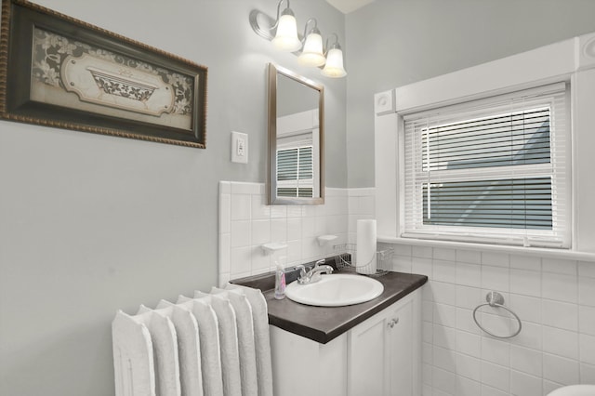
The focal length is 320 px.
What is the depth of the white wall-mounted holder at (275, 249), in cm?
159.5
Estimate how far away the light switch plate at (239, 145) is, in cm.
150.0
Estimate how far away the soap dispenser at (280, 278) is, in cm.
148.8
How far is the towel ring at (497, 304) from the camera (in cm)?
163.9
